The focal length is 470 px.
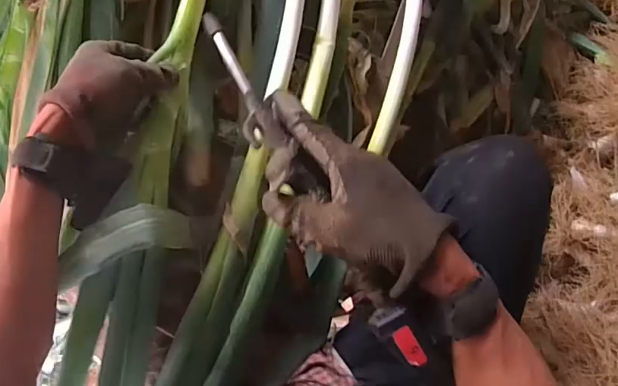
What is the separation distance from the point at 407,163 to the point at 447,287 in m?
0.555

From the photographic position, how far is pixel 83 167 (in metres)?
0.346

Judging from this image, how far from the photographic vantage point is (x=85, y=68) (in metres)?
0.333

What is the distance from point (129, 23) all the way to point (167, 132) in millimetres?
173

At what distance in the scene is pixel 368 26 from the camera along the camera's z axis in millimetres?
785

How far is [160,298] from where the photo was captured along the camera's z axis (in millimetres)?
389

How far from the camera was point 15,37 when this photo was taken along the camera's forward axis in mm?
379

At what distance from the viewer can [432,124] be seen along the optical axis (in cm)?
85.0

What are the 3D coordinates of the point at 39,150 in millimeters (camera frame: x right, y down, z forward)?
(-195, -28, 299)

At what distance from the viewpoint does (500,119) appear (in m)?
0.856

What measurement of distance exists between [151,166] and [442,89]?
0.610 m

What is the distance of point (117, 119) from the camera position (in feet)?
1.183

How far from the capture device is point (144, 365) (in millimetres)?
379

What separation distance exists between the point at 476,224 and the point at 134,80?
306 millimetres

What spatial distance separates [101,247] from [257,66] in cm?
27.2

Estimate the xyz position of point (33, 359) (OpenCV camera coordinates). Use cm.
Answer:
(-18.6, 12.8, 27.9)

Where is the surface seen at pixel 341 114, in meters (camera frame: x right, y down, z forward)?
(0.039, -0.088, 0.534)
